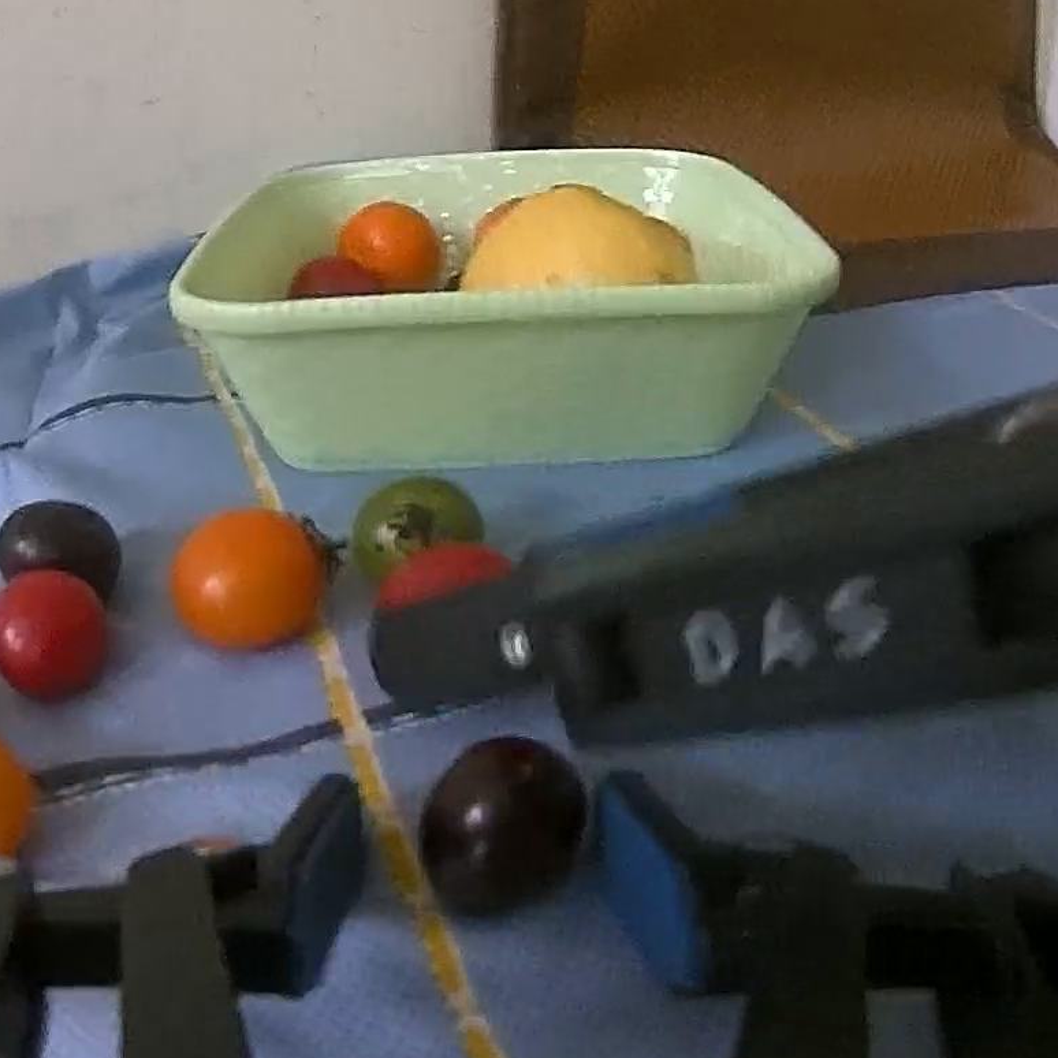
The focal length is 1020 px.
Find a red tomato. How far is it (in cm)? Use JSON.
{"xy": [45, 619], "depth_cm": 18.6}
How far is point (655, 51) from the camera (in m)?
0.415
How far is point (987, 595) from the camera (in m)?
0.080
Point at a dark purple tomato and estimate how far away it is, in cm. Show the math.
Location: (509, 805)
Opposite edges: (421, 857), (584, 789)
Span in the image = √((584 − 421)² + (857 − 789)²) = 177 px
True span ≈ 2.6 cm
Depth = focal length × true span ÷ span in the image = 1020 × 2.6 ÷ 177 = 15.0 cm
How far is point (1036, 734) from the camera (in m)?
0.178
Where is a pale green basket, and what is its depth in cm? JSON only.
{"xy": [449, 379], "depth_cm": 24.2}
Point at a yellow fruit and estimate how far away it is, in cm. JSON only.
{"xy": [570, 238], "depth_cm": 24.2}
